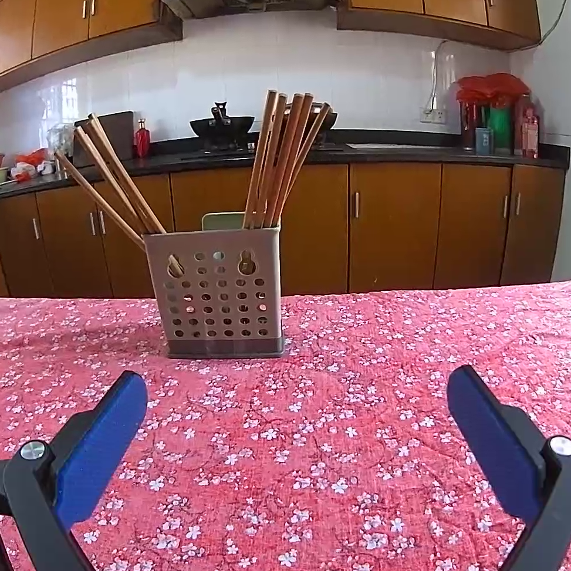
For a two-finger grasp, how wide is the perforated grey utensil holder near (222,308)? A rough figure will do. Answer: Around 13 cm across.
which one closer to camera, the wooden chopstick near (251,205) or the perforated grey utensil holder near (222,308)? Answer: The wooden chopstick, it seems.
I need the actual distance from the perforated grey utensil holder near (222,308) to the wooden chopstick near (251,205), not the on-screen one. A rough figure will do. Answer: roughly 11 cm
